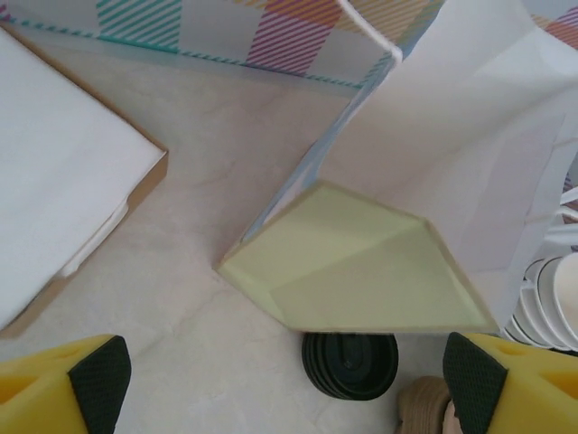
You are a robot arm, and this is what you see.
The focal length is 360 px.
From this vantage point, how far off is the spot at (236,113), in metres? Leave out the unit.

0.439

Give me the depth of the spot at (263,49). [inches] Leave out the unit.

17.8

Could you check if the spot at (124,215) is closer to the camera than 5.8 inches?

no

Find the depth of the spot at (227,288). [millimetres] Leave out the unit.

379

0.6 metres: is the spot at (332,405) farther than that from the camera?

no

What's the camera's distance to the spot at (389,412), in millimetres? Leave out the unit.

404

